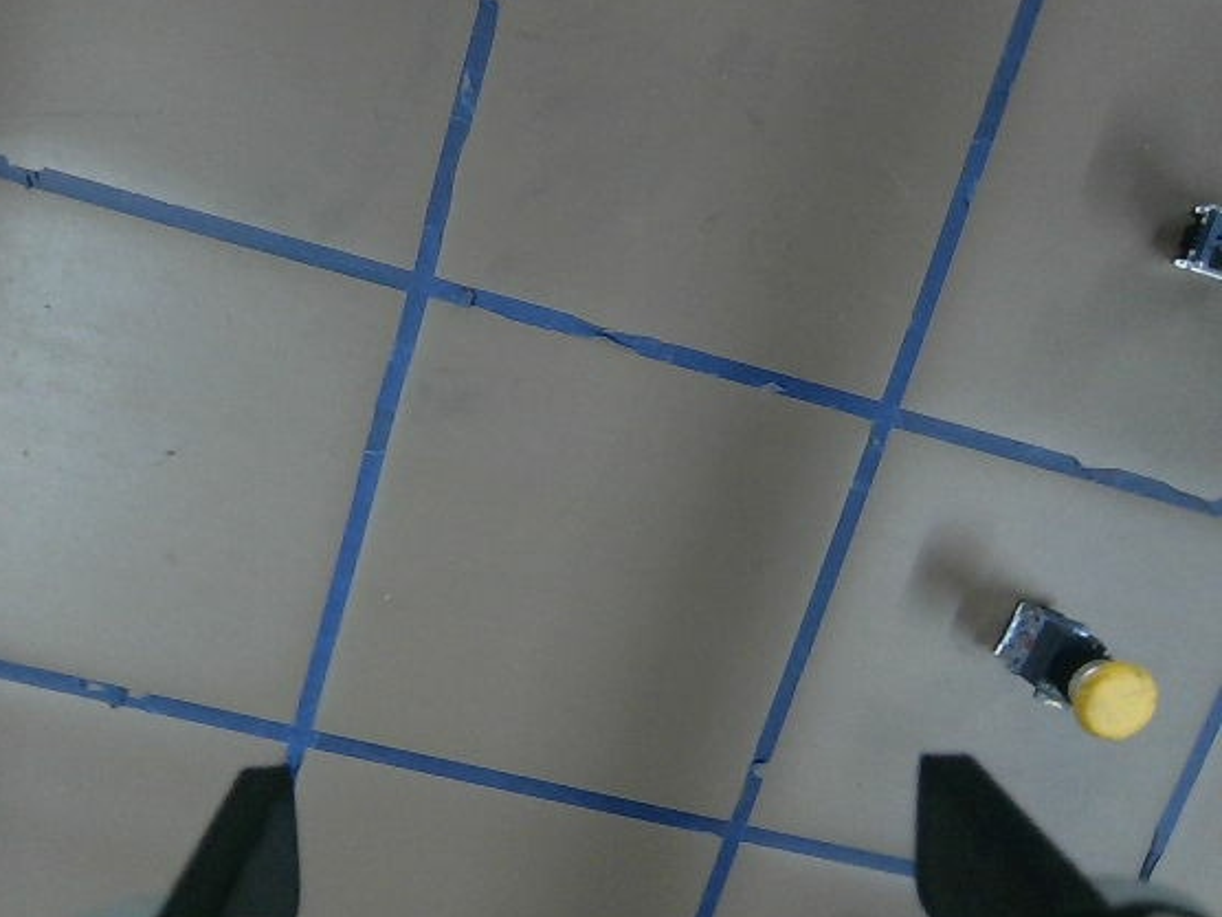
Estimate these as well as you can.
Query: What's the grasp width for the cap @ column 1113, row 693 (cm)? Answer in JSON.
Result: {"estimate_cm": 4.0}
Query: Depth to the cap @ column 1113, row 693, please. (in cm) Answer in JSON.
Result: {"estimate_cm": 46.3}
